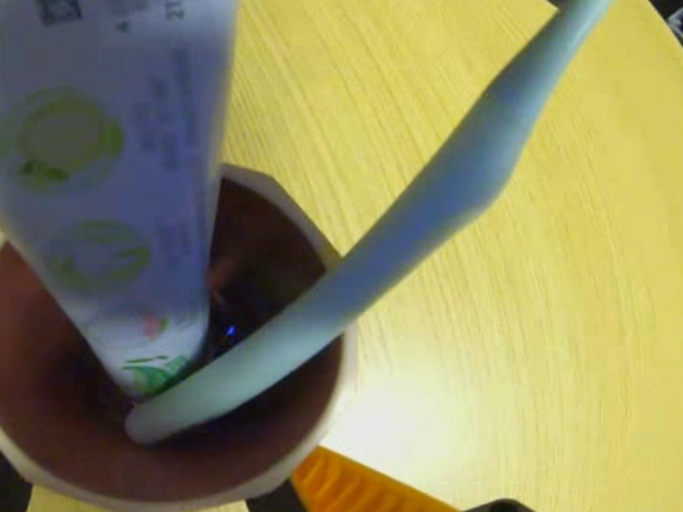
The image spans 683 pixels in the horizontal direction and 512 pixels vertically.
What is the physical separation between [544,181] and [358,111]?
103mm

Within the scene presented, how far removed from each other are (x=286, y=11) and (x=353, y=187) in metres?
0.10

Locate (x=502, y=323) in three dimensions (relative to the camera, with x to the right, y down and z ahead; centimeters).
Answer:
(7.4, 3.3, 20.9)

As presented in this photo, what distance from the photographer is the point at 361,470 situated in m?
0.12

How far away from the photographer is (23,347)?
0.295 ft

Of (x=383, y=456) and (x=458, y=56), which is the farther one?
(x=458, y=56)

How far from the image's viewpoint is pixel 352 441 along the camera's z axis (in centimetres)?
18.5

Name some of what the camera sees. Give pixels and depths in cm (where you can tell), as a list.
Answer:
- toothbrush (456, 173)
- cup (146, 470)
- toothpaste (77, 112): 4.6 cm
- desk (517, 294): 21.4 cm

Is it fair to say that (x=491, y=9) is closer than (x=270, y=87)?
No

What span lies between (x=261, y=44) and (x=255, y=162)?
2.60 inches

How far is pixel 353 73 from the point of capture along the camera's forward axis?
0.21m

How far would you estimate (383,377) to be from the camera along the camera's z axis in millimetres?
192

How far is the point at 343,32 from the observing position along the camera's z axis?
0.21m

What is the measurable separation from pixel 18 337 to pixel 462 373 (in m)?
0.17

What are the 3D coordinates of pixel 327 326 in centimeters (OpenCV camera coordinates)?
(-0.2, 1.4, 8.7)

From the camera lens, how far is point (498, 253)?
21.4cm

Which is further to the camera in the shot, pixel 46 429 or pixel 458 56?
pixel 458 56

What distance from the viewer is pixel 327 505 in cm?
10.0
